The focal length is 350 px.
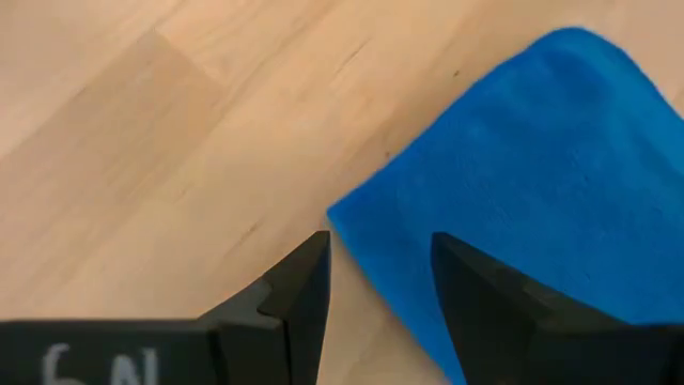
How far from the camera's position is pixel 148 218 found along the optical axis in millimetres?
126

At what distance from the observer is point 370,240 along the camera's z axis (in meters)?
0.131

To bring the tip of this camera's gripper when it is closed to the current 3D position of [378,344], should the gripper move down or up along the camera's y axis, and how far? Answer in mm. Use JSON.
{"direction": "down", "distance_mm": 38}

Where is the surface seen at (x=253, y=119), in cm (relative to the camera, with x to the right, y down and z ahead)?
(-3.4, -2.9, 13.7)

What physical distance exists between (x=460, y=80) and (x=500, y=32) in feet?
0.112

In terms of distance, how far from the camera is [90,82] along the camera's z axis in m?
0.132

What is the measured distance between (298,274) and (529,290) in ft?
0.160

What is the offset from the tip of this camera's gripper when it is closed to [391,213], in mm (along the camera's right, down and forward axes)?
(9, -11, 23)

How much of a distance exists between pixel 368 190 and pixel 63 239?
111 mm

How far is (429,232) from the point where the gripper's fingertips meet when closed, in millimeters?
33

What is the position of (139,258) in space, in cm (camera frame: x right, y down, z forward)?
(-7.2, 2.3, 12.3)

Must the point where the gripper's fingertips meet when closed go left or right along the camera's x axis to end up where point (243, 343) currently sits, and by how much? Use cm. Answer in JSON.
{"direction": "left", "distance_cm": 2.5}

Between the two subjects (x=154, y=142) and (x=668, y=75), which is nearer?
(x=154, y=142)

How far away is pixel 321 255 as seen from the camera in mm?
92

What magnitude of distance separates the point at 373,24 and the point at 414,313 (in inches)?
4.80

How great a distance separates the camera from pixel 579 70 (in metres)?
0.148

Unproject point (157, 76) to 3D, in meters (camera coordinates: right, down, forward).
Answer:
(-0.072, -0.046, 0.135)

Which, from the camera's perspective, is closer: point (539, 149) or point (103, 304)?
point (103, 304)

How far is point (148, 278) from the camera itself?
12.2 centimetres

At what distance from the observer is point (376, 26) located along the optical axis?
151 mm

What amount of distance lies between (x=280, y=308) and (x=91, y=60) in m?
0.132

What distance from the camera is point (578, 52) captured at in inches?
5.91

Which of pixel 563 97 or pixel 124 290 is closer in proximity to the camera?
pixel 124 290

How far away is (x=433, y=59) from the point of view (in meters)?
0.152

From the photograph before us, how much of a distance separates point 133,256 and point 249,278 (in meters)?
0.076
